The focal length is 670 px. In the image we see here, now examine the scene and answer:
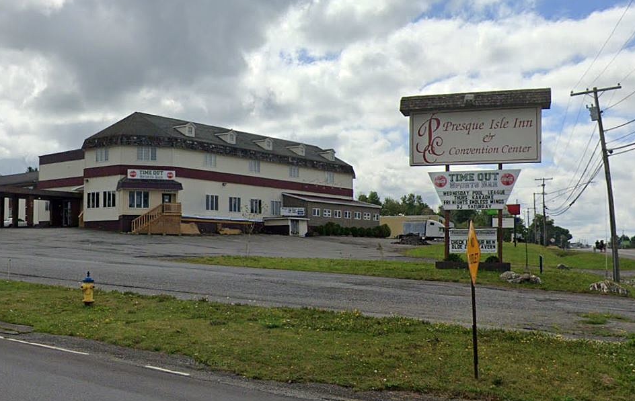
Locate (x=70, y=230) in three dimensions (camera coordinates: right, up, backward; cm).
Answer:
(-1862, -229, -5062)

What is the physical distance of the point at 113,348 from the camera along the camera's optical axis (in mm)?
10451

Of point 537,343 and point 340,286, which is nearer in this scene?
point 537,343

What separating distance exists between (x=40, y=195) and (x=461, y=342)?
2062 inches

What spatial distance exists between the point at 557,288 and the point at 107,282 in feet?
43.9

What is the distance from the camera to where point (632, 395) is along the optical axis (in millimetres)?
7934

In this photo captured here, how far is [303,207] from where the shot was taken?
6469 cm

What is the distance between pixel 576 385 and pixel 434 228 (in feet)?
207

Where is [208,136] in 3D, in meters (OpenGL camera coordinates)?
(-10.14, 6.03, -62.51)

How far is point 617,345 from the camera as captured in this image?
10.3m

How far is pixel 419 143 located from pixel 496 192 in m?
3.34

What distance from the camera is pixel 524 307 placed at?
50.7 feet

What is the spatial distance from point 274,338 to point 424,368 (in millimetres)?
2728

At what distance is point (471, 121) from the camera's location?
2428 centimetres

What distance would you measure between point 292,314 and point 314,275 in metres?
9.42

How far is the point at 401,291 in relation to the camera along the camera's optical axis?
1808 cm

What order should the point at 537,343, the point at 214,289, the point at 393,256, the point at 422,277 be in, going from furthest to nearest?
1. the point at 393,256
2. the point at 422,277
3. the point at 214,289
4. the point at 537,343

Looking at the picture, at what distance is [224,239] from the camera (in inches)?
1947

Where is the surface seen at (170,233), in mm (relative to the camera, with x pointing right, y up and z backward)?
(-11275, -2528, -51379)

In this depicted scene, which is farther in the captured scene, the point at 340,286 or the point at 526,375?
the point at 340,286

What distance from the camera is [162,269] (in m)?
22.0

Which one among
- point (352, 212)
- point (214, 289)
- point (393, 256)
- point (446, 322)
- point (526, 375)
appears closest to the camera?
point (526, 375)

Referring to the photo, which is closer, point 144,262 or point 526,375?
point 526,375
